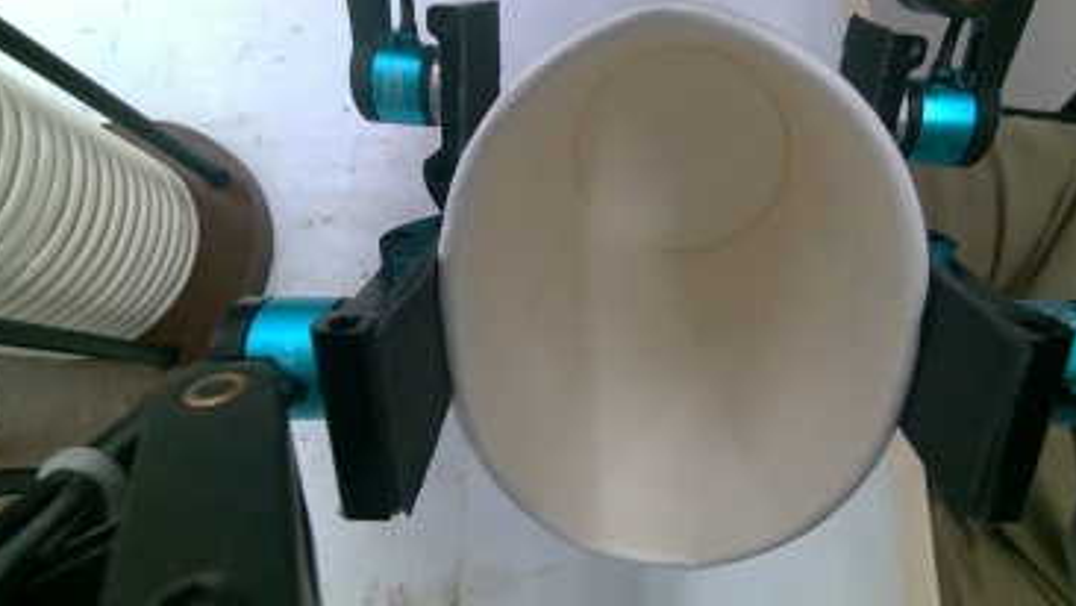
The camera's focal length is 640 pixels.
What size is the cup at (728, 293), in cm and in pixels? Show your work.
Real size ≈ 6.2 cm
Edges: (438, 245), (917, 325)
Apparent size = sqrt((917 - 438)^2 + (325 - 245)^2) = 486 px
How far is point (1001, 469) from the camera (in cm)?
6.9
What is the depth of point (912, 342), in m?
0.081
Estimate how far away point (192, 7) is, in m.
0.266
